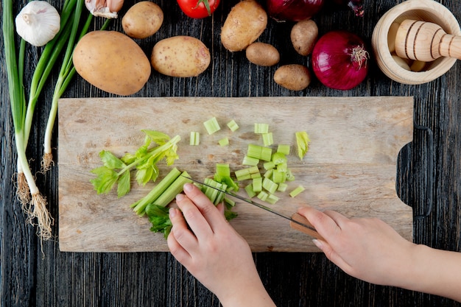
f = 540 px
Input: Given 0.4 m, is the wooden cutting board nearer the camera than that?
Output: No
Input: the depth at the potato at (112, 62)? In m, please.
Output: About 0.669 m
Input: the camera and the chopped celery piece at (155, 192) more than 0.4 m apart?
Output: Yes
